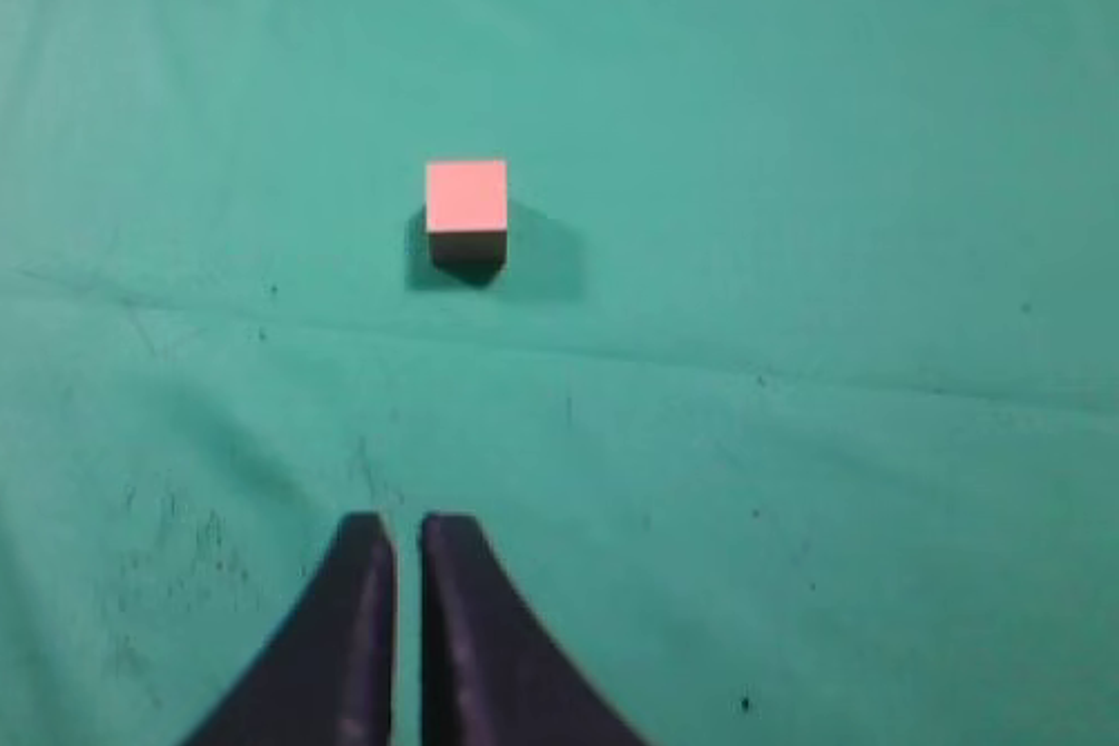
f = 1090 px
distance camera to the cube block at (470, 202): 16.7 inches
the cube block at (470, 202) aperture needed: 1.2 inches
